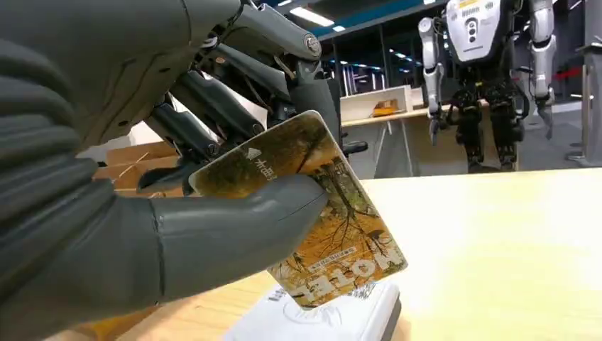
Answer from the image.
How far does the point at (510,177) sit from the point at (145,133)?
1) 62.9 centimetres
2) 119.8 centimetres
1
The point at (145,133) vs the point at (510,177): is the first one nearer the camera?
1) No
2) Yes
1
